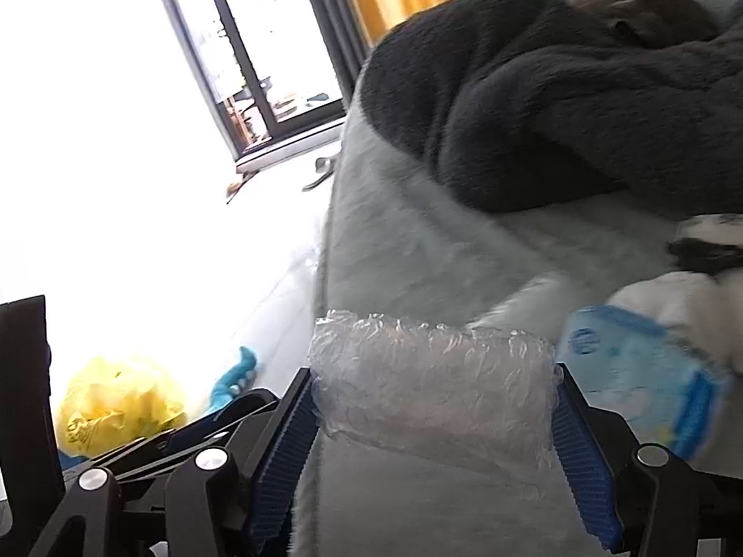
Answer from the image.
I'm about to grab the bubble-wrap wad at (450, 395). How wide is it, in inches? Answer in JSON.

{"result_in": 1.4}

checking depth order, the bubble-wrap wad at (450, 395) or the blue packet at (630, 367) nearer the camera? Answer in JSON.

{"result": "bubble-wrap wad"}

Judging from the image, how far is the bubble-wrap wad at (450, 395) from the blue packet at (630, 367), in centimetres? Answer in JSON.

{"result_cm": 9.3}

